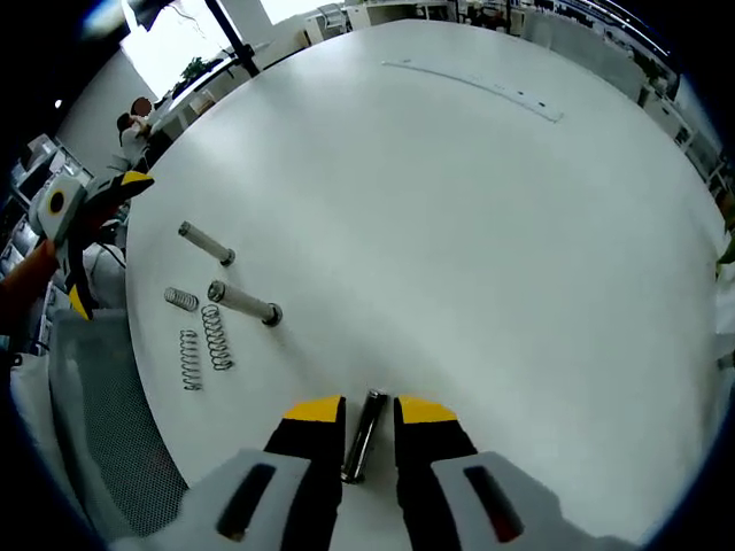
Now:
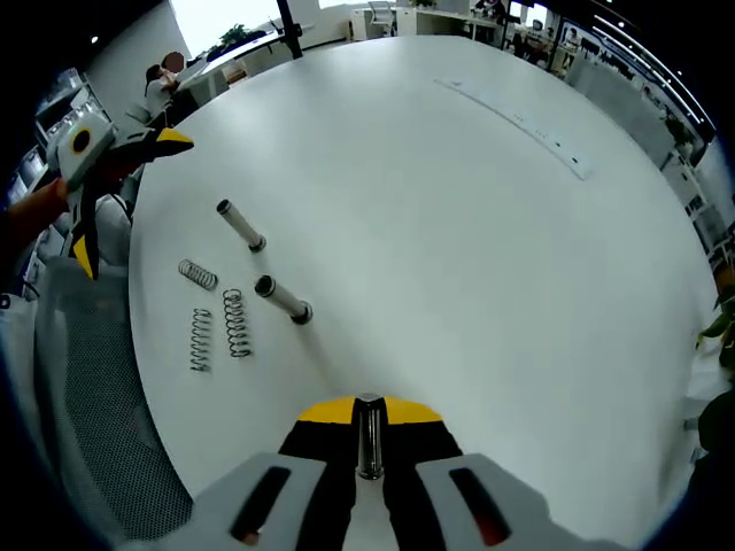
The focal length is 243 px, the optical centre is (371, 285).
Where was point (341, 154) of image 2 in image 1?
[298, 154]
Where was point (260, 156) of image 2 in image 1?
[226, 175]
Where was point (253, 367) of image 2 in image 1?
[236, 378]
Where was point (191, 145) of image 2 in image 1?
[152, 181]
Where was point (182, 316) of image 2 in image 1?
[172, 340]
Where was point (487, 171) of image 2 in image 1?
[448, 134]
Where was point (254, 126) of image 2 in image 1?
[219, 149]
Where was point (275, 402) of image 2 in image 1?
[260, 410]
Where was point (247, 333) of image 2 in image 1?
[227, 345]
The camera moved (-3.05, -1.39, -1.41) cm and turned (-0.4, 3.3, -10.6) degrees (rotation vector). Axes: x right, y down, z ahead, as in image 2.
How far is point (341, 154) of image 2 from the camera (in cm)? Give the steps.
In image 1: (298, 154)
Lens distortion: too large to triangulate
Depth by eye ≈ 23.0 cm
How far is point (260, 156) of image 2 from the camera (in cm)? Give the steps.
In image 1: (226, 175)
Lens distortion: too large to triangulate
Depth by eye ≈ 24.6 cm
